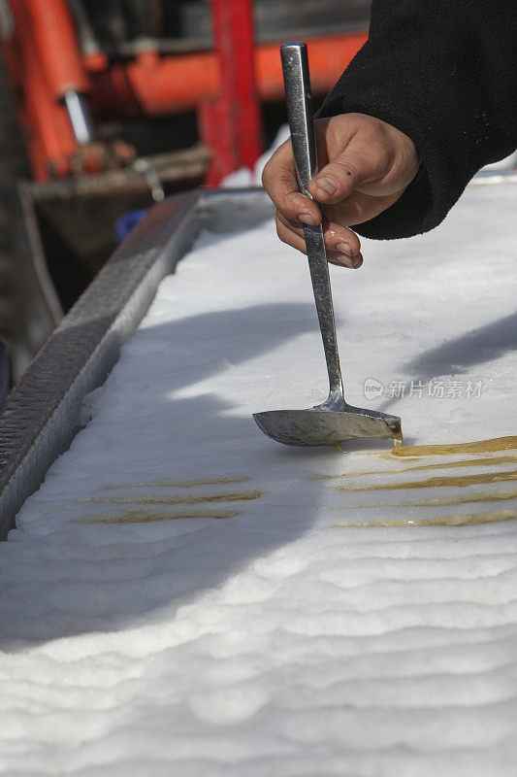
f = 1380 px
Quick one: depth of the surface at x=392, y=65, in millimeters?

Roughly 952 millimeters from the viewpoint.

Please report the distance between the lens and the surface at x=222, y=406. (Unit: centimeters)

I'd estimate 108.0 centimeters.

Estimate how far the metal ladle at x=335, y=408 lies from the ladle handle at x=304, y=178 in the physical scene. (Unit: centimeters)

Looks like 16.6 centimeters.

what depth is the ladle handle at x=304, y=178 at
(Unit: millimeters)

Close to 901 millimeters.

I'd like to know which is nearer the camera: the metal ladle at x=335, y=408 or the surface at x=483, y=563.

The closer one is the surface at x=483, y=563.

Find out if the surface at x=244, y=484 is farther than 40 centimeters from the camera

Yes

